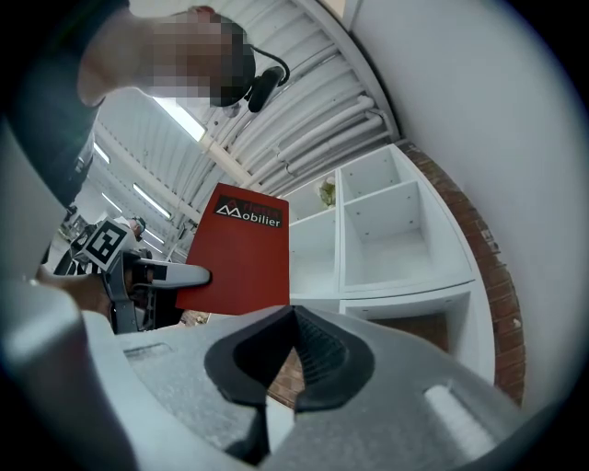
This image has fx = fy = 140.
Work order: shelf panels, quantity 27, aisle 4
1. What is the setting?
Indoors, beside a white shelving unit
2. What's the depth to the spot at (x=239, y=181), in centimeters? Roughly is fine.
188
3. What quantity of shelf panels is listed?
The quantity listed is 27 shelf panels.
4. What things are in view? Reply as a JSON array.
["red book", "white shelving unit", "gripper", "green plant", "person with a headset", "black and white square marker", "ceiling lights", "ceiling pipes", "brick wall"]
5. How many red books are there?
There is one red book.
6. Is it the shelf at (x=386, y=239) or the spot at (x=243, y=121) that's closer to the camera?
shelf at (x=386, y=239)
